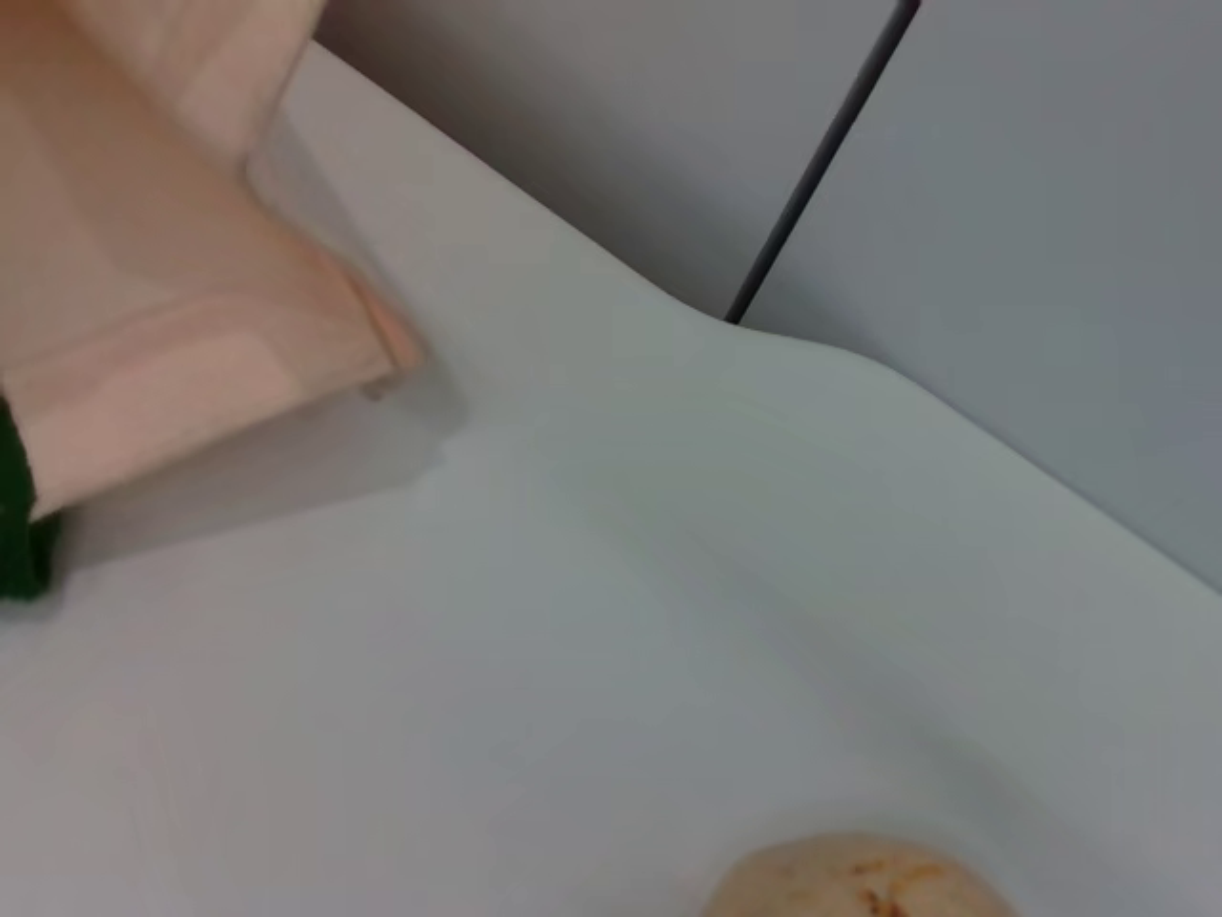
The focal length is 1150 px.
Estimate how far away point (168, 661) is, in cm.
20.2
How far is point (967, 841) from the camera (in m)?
0.225
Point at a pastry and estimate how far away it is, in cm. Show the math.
Pixel: (858, 881)
Edge pixels: (724, 874), (980, 874)
Span in the image = 980 - 724 = 256 px
Real span ≈ 5.0 cm
Depth = focal length * real span / span in the image = 1150 * 5.0 / 256 = 22.5 cm
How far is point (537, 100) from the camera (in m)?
0.305
